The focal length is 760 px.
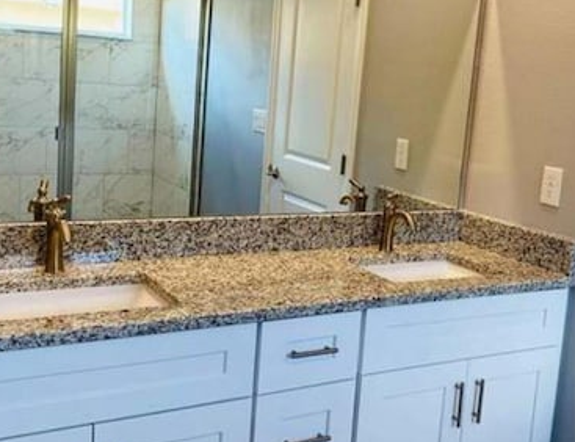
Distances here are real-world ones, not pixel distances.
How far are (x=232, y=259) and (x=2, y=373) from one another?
812 mm

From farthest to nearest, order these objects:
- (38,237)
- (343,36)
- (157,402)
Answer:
(343,36), (38,237), (157,402)

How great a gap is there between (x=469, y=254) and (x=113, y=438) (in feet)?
4.22

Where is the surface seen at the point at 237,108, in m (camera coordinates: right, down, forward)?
(-0.14, -0.33, 2.23)

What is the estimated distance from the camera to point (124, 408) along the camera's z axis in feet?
5.43

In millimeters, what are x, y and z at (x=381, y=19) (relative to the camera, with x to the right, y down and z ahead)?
(303, -649, 2403)

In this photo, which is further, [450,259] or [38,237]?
[450,259]

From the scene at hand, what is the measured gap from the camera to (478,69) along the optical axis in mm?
2504

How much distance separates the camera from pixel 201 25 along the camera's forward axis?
214 centimetres

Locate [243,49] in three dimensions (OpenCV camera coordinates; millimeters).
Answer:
(-126, -500, 2213)

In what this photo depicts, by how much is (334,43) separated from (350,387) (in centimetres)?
106

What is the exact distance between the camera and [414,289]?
1977 millimetres

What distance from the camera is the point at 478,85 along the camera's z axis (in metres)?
2.51

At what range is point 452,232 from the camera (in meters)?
2.60

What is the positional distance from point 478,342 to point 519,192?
563mm

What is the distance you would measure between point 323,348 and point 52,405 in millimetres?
628

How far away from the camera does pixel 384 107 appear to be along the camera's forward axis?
97.8 inches

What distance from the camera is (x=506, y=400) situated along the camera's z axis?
2193mm

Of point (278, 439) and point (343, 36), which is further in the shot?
point (343, 36)

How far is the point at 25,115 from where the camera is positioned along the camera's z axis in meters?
1.96

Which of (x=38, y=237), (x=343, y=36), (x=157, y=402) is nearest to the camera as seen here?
(x=157, y=402)

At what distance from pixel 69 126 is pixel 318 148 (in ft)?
2.49

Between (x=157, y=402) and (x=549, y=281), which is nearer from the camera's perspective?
(x=157, y=402)
